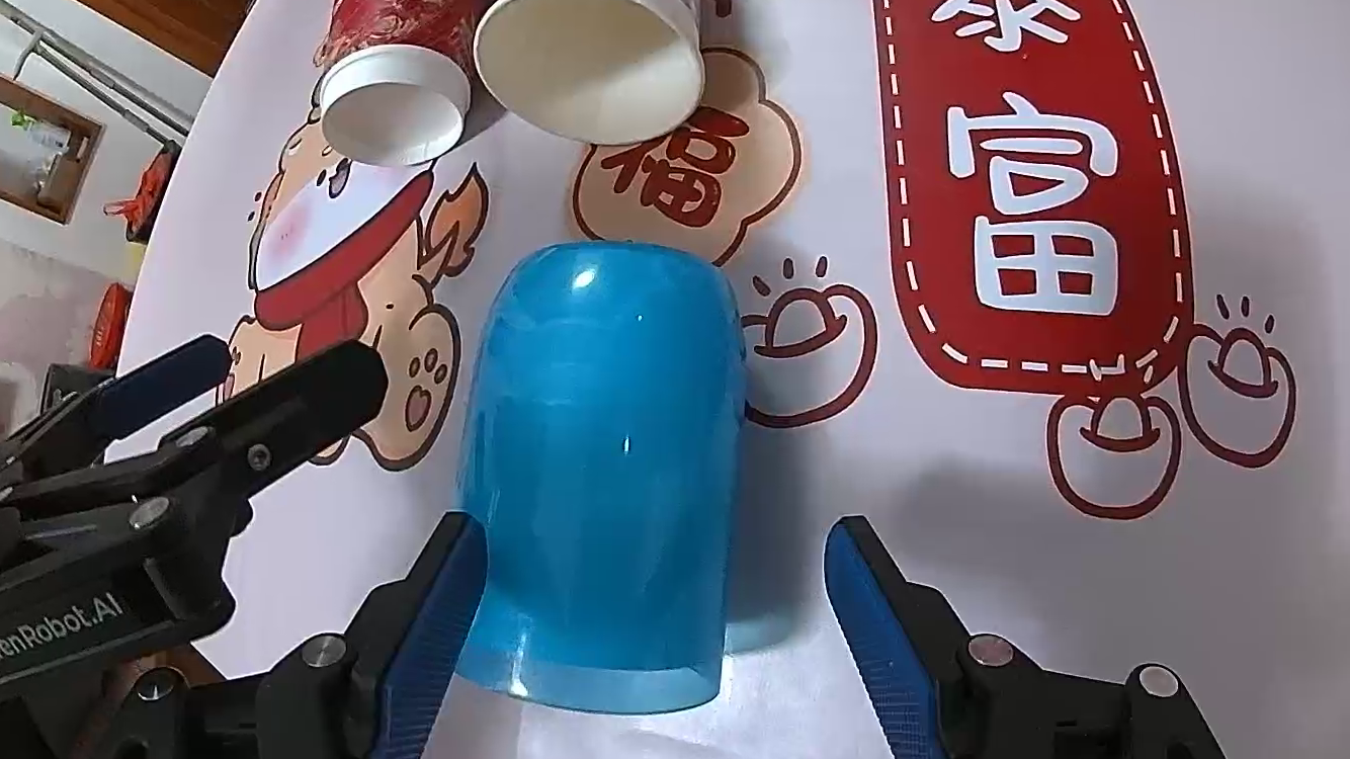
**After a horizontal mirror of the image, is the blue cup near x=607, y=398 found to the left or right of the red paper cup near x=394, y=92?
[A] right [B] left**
B

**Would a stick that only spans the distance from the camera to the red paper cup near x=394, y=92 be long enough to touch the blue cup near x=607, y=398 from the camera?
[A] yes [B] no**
A

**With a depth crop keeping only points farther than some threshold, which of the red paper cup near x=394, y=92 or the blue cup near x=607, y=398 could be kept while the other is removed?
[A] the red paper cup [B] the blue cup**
A

